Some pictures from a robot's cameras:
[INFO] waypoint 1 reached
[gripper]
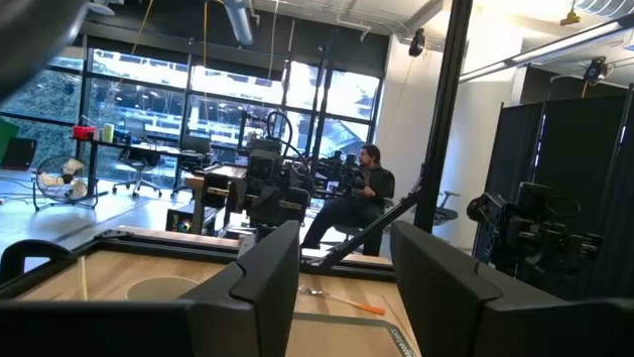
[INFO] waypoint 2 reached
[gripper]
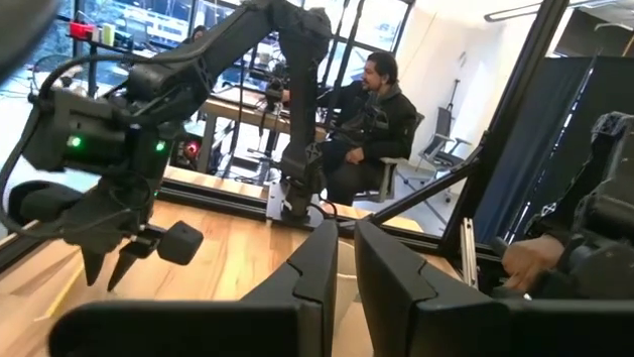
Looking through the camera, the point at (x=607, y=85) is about 2.11 m away.
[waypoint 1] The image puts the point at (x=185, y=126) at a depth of 4.24 m.
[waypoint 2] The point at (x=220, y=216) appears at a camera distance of 0.66 m.
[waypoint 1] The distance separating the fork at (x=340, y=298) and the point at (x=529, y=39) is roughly 3.84 m.
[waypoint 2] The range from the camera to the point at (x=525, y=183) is 2.51 m.
